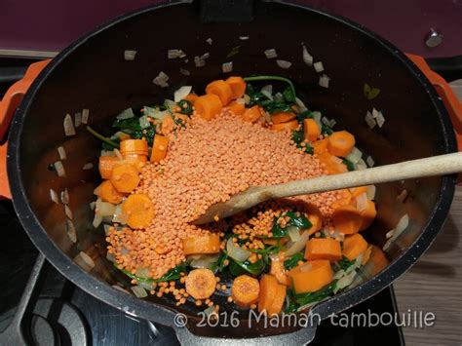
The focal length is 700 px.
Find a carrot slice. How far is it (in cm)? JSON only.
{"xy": [311, 276], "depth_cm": 46.0}
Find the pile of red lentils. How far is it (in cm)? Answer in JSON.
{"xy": [211, 182], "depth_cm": 48.6}
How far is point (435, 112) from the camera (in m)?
0.432
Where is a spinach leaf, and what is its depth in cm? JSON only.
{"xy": [316, 294], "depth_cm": 46.4}
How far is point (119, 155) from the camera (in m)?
0.512
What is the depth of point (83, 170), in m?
0.501
